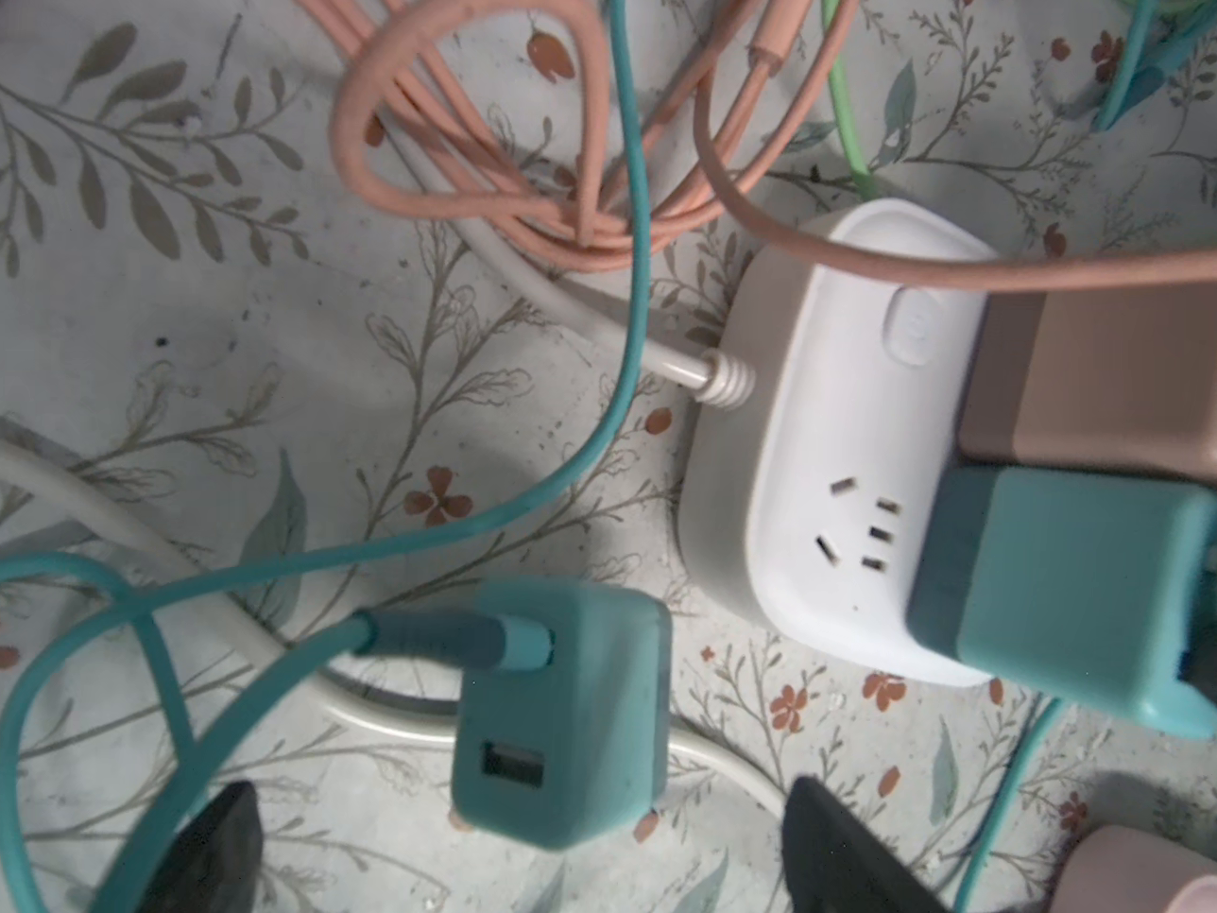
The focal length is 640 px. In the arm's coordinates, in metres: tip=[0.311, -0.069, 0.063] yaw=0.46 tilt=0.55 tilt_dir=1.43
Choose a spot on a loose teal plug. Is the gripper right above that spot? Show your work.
Loose teal plug: pixel (563, 720)
Spot straight below the gripper: (437, 691)
Error right in the image ~ 0.009 m
Error up in the image ~ 0.011 m, ignoring height (the point only appears below the landing spot because of the viewpoint)
Image right, in the arm's axes = (cos(yaw), sin(yaw)) = (cos(0.46), sin(0.46)) = (0.896, 0.444)
Image up, in the arm's axes = (-sin(yaw), cos(yaw)) = (-0.444, 0.896)
Move = error right * image right + error up * image up = 0.009 * (0.896, 0.444) + 0.011 * (-0.444, 0.896) = (0.003, 0.014) m
Target = tip + move = (0.311, -0.069) + (0.003, 0.014) = (0.314, -0.055) m
Length of the move = sqrt(0.003**2 + 0.014**2) = 0.014 m
Lined up (within 0.02 m)? 0.014 < 0.02, so yes
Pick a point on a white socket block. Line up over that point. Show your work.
White socket block: pixel (837, 437)
Spot straight below the gripper: (437, 691)
Error right in the image ~ 0.081 m
Error up in the image ~ 0.053 m
Image right, in the arm's axes = (cos(yaw), sin(yaw)) = (cos(0.46), sin(0.46)) = (0.896, 0.444)
Image up, in the arm's axes = (-sin(yaw), cos(yaw)) = (-0.444, 0.896)
Move = error right * image right + error up * image up = 0.081 * (0.896, 0.444) + 0.053 * (-0.444, 0.896) = (0.049, 0.083) m
Target = tip + move = (0.311, -0.069) + (0.049, 0.083) = (0.360, 0.014) m
Length of the move = sqrt(0.049**2 + 0.083**2) = 0.096 m
Already lined up (within 0.02 m)? 0.096 >= 0.02, so no
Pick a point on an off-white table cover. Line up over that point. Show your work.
Off-white table cover: pixel (199, 328)
Spot straight below the gripper: (437, 691)
Error right in the image ~ -0.047 m
Error up in the image ~ 0.074 m
Image right, in the arm's axes = (cos(yaw), sin(yaw)) = (cos(0.46), sin(0.46)) = (0.896, 0.444)
Image up, in the arm's axes = (-sin(yaw), cos(yaw)) = (-0.444, 0.896)
Move = error right * image right + error up * image up = -0.047 * (0.896, 0.444) + 0.074 * (-0.444, 0.896) = (-0.075, 0.045) m
Target = tip + move = (0.311, -0.069) + (-0.075, 0.045) = (0.236, -0.024) m
Length of the move = sqrt((-0.075)**2 + 0.045**2) = 0.087 m
Already lined up (within 0.02 m)? 0.087 >= 0.02, so no
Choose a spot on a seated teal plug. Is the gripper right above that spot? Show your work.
Seated teal plug: pixel (1064, 593)
Spot straight below the gripper: (437, 691)
Error right in the image ~ 0.106 m
Error up in the image ~ 0.025 m
Image right, in the arm's axes = (cos(yaw), sin(yaw)) = (cos(0.46), sin(0.46)) = (0.896, 0.444)
Image up, in the arm's axes = (-sin(yaw), cos(yaw)) = (-0.444, 0.896)
Move = error right * image right + error up * image up = 0.106 * (0.896, 0.444) + 0.025 * (-0.444, 0.896) = (0.084, 0.069) m
Target = tip + move = (0.311, -0.069) + (0.084, 0.069) = (0.395, 0.000) m
Length of the move = sqrt(0.084**2 + 0.069**2) = 0.109 m
Lined up (within 0.02 m)? 0.109 >= 0.02, so no
